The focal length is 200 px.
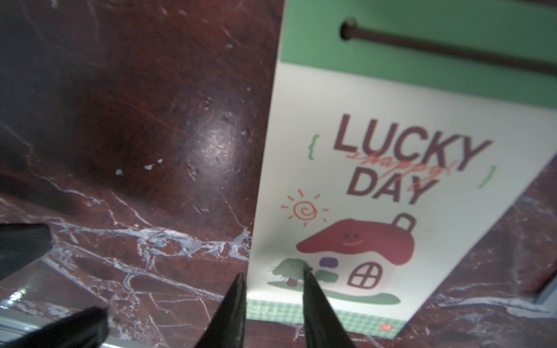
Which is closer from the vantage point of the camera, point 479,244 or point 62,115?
point 62,115

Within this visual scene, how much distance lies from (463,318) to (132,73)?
8.95 inches

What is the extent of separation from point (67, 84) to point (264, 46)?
75mm

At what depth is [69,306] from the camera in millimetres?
143

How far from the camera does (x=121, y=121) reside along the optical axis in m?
0.079

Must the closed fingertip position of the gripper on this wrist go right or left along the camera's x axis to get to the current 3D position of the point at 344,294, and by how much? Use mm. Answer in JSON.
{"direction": "right", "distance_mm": 35}

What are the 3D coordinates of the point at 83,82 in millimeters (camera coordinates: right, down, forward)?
(-71, -31, 73)

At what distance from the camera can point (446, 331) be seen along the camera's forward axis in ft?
0.457

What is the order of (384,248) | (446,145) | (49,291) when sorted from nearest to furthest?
1. (446,145)
2. (384,248)
3. (49,291)

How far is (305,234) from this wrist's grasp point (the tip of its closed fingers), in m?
0.032

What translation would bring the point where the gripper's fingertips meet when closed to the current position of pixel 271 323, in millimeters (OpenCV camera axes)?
(-2, 54, 48)

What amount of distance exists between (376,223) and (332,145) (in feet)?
0.120

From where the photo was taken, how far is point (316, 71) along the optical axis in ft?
0.179

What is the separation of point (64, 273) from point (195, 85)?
150mm

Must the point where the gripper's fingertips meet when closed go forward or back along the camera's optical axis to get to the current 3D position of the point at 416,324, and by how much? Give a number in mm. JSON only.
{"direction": "forward", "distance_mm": 42}

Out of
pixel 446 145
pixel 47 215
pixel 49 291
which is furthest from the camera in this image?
pixel 49 291

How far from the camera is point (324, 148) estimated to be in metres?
0.064

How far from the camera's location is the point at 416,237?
0.079m

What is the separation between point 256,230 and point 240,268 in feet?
0.130

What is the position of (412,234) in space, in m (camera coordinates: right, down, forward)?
(0.055, 0.024, 0.078)

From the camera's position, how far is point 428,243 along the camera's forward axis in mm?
80

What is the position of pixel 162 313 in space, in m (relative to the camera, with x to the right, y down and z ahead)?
(-0.082, 0.097, 0.143)

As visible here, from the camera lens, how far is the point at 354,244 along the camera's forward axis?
3.24 inches

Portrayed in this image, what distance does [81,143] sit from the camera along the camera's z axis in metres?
0.084

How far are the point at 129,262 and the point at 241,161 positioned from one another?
98mm

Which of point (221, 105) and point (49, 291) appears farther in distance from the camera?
point (49, 291)

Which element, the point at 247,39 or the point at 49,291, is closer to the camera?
the point at 247,39
